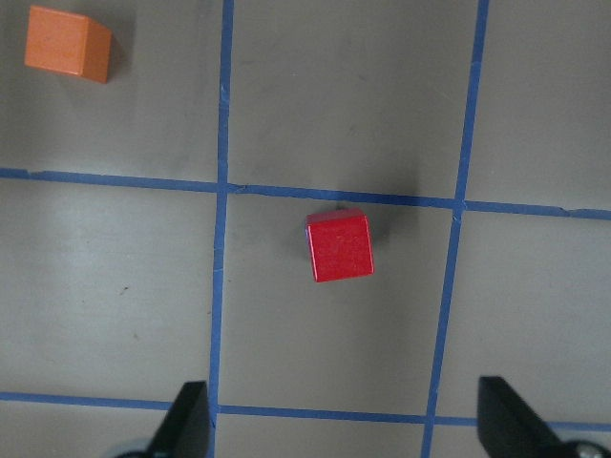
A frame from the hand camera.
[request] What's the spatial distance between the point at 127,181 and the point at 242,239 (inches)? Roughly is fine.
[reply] 5 in
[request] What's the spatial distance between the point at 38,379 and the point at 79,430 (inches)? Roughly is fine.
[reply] 3 in
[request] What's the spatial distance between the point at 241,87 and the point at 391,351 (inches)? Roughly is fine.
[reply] 12 in
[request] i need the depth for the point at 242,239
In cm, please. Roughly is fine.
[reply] 45 cm
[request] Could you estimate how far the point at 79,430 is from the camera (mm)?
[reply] 481 mm
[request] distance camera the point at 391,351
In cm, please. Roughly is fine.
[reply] 47 cm
